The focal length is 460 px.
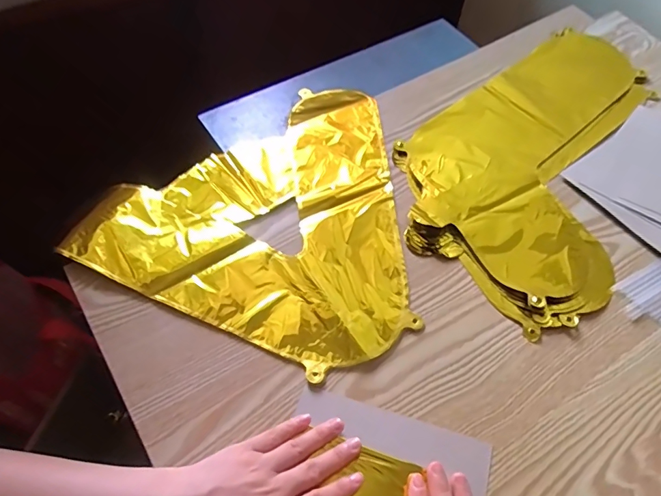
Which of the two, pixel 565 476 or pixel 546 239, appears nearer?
pixel 565 476

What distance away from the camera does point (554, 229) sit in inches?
19.38

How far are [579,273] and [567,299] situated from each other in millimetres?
36

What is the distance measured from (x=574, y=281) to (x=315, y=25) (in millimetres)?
892

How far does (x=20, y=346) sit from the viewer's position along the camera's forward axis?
94.8cm

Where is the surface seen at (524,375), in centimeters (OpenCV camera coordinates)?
(17.4, 11.5, 40.1)

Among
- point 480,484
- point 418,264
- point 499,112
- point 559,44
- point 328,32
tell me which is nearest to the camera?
point 480,484

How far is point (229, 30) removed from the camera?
1024mm

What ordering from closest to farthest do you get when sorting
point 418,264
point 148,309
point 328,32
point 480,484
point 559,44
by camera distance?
point 480,484, point 148,309, point 418,264, point 559,44, point 328,32

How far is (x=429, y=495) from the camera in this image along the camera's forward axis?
0.328m

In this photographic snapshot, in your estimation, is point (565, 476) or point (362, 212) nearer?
point (565, 476)

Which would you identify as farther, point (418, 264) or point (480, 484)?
point (418, 264)

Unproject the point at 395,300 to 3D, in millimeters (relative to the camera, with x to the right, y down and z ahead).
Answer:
(62, 53, 437)

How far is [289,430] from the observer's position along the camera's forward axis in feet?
1.158

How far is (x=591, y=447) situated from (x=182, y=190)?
461mm

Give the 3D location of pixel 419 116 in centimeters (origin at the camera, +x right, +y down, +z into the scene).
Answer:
(10.8, -15.6, 58.1)

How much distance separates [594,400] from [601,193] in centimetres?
24.3

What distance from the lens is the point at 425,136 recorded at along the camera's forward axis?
0.562 metres

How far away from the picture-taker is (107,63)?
0.900 m

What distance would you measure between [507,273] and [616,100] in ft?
1.054

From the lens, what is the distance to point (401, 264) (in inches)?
18.22

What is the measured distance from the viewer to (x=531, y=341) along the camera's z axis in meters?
0.419

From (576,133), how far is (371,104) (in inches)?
9.79
